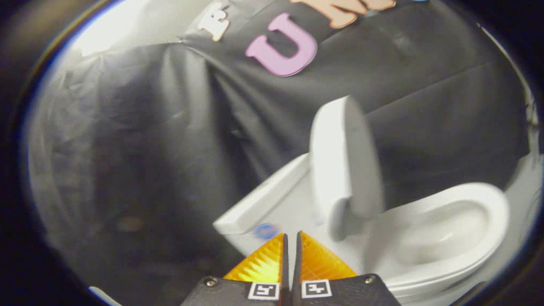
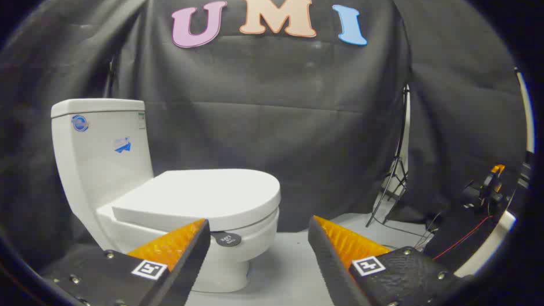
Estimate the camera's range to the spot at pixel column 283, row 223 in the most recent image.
0.926 meters
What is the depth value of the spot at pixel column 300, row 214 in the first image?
0.359 meters
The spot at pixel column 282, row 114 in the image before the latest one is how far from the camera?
0.802 meters
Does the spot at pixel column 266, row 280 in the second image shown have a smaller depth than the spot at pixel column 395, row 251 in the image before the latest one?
No
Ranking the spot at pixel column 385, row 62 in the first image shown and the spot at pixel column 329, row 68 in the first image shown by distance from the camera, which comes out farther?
The spot at pixel column 329, row 68 in the first image shown
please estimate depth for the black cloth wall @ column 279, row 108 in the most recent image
0.805 meters
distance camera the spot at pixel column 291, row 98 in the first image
0.758 meters
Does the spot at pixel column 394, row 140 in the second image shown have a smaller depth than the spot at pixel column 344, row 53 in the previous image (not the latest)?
No
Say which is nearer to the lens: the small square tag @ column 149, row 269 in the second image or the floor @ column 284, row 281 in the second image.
The small square tag
